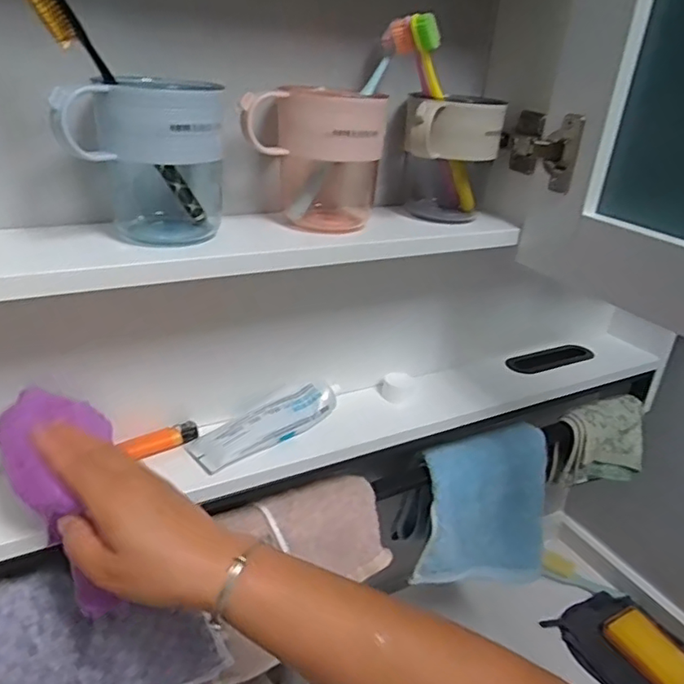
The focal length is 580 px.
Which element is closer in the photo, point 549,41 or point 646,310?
point 646,310

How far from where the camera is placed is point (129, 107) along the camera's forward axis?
35.1cm

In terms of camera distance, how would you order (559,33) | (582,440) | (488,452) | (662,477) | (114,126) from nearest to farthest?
1. (114,126)
2. (559,33)
3. (488,452)
4. (582,440)
5. (662,477)

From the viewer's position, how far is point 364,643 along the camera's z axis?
0.357 meters

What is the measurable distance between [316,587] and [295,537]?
0.528 ft

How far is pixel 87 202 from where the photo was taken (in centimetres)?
42.1

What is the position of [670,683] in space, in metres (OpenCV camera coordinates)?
(0.421, 0.438, 0.738)

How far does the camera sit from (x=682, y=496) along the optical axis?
822mm

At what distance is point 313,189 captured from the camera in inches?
18.13

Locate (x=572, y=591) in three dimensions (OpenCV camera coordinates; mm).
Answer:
(353, 383, 883)

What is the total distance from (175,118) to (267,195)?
14.1 cm

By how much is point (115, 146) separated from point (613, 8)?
1.239 feet

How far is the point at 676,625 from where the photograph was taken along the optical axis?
2.639 feet

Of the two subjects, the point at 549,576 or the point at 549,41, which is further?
the point at 549,576

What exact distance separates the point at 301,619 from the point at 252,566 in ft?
0.144

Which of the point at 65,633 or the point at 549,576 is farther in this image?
the point at 549,576

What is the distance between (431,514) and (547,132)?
0.379 m

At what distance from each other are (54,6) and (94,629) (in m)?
0.431

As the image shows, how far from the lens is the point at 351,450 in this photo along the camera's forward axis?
1.778 ft

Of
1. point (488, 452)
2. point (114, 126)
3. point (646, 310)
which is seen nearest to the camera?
point (114, 126)

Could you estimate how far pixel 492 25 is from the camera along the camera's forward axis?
1.808 feet

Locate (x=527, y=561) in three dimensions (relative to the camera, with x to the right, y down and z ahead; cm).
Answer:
(21.4, 25.4, 66.5)

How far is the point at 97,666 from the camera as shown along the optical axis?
469mm
